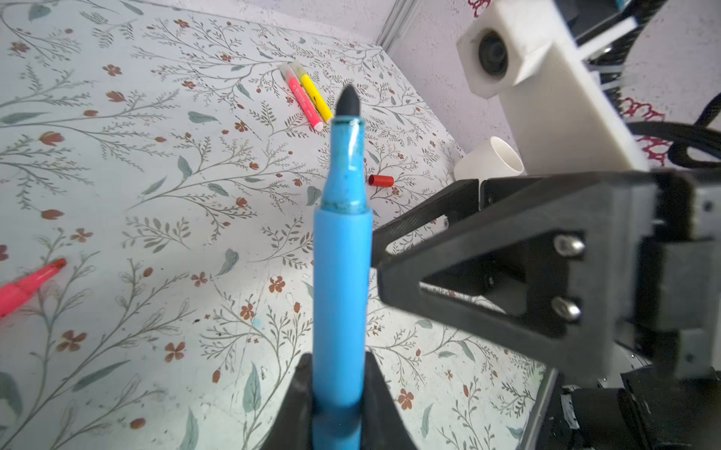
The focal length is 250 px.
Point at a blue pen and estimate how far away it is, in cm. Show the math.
Pixel: (344, 214)
Endpoints: (313, 267), (369, 267)
Apparent span = 369 - 313 = 56 px
Physical span ≈ 1.4 cm
Distance from the camera = focal length * physical span / apparent span = 250 * 1.4 / 56 = 6.2 cm
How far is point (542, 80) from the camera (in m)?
0.10
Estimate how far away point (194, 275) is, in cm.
22.4
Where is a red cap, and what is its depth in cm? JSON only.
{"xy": [376, 180], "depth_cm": 38.3}
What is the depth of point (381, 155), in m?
0.44
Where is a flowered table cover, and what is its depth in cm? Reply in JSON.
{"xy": [163, 155], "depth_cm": 26.5}
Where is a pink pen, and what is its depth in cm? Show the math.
Pixel: (286, 71)
Endpoints: (282, 63), (320, 130)
Apparent span = sqrt((320 - 282)^2 + (130 - 63)^2) = 77 px
Physical span ≈ 13.0 cm
Distance from the camera = focal length * physical span / apparent span = 250 * 13.0 / 77 = 42.2 cm
